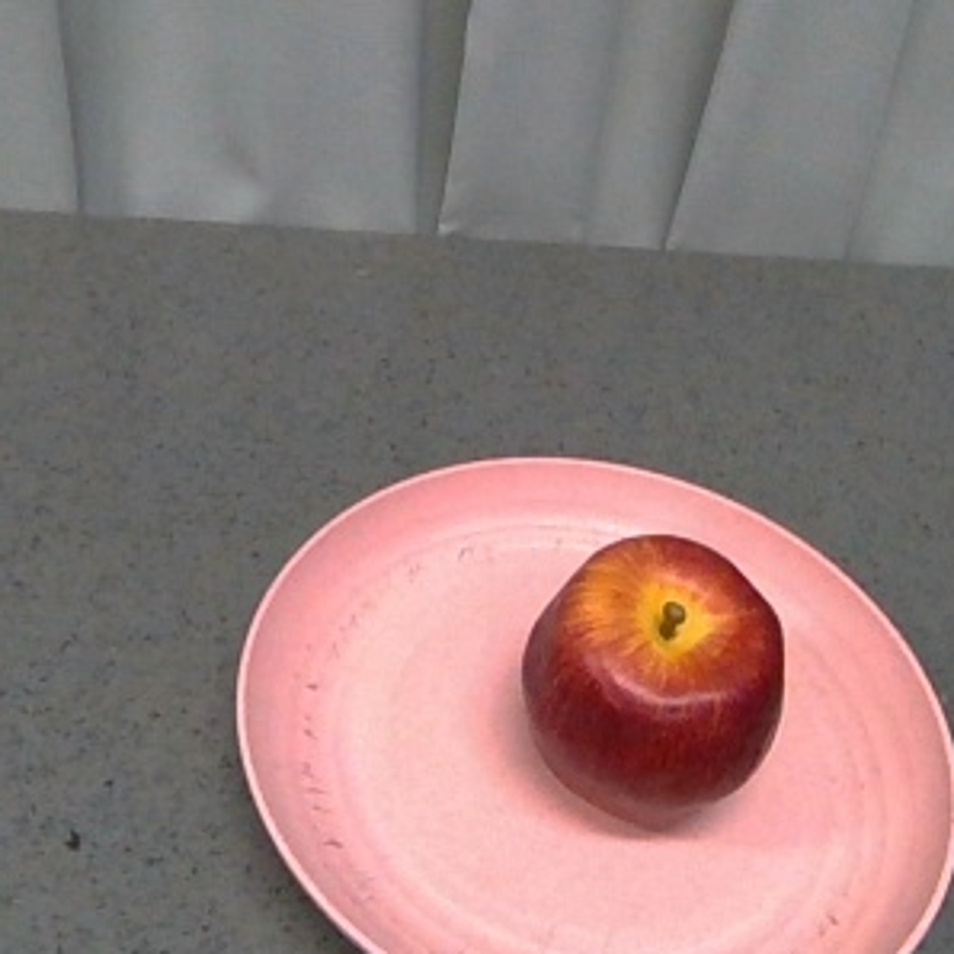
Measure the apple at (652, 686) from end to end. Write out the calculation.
Physical size ≈ 8.4 cm
Endpoints: (579, 795), (734, 564)
Size in the image = sqrt((734 - 579)^2 + (795 - 564)^2) = 278 px
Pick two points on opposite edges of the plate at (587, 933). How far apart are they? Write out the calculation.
Physical size ≈ 22.2 cm
Endpoints: (248, 643), (950, 877)
Size in the image = sqrt((950 - 248)^2 + (877 - 643)^2) = 740 px
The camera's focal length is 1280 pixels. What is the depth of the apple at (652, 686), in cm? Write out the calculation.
Distance = focal length * physical size / size in the image = 1280 * 8.4 / 278 = 38.7 cm
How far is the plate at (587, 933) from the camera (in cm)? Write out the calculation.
Distance = focal length * physical size / size in the image = 1280 * 22.2 / 740 = 38.4 cm
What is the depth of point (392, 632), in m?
0.45
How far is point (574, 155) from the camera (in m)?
0.68
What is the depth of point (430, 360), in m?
0.61
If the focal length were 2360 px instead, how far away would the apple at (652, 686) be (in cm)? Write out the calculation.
Distance = focal length * physical size / size in the image = 2360 * 8.4 / 278 = 71.3 cm
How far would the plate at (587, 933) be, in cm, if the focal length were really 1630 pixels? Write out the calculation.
Distance = focal length * physical size / size in the image = 1630 * 22.2 / 740 = 48.9 cm
